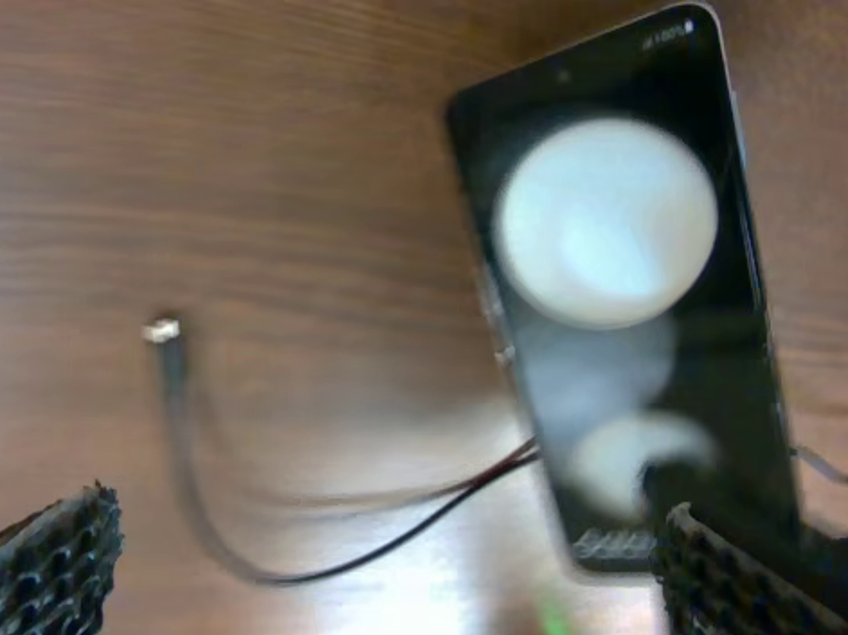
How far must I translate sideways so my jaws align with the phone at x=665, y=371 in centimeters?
Right 7.5 centimeters.

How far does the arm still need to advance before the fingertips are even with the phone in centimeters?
7.1 centimeters.

